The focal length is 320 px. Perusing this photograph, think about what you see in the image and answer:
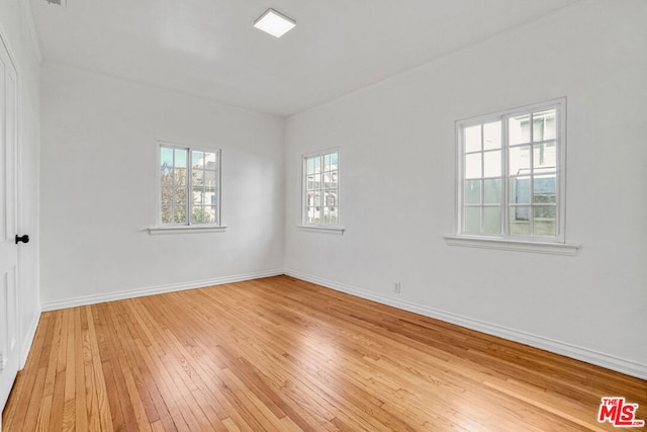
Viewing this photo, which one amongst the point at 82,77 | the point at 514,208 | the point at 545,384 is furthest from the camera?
the point at 82,77

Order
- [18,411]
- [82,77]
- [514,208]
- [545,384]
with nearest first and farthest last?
[18,411] → [545,384] → [514,208] → [82,77]

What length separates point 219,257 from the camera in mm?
5148

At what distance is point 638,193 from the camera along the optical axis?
2.35m

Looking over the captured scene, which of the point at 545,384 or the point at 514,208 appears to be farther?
the point at 514,208

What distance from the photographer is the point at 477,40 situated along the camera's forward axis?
3.16 m

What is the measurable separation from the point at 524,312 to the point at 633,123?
1.70 m

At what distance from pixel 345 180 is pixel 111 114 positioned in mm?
3197

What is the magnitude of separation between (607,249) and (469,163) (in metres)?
1.37

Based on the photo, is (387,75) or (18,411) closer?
(18,411)

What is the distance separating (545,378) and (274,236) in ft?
14.4

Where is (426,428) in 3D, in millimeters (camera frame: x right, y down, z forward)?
(560, 1159, 1761)

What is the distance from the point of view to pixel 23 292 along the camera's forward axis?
2.60 m

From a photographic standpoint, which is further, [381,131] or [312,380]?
[381,131]

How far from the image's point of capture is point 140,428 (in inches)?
69.0

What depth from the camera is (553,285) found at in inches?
108

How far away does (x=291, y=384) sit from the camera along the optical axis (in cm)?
220

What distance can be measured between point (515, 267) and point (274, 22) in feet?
10.2

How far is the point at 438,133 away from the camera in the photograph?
3.55m

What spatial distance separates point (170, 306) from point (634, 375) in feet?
14.6

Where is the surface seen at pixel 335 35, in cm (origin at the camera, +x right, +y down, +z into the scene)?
(11, -174, 312)

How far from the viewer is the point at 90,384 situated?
2180 millimetres

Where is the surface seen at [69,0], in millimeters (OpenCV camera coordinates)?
(-2080, -1762, 2639)
